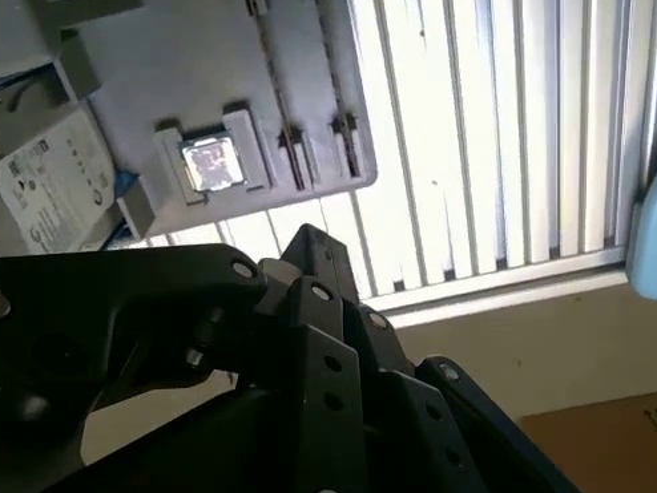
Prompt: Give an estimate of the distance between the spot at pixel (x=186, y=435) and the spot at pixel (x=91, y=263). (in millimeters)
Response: 36 millimeters

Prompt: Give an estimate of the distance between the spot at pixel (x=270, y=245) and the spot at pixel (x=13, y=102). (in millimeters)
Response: 193 millimeters

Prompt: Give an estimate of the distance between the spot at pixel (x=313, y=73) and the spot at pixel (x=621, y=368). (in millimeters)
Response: 1230 millimeters

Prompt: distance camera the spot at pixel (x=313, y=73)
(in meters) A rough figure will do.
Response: 0.33 meters

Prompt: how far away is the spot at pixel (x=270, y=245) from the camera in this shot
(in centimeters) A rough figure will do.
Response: 39 centimeters

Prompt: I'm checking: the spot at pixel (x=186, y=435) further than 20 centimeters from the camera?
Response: no

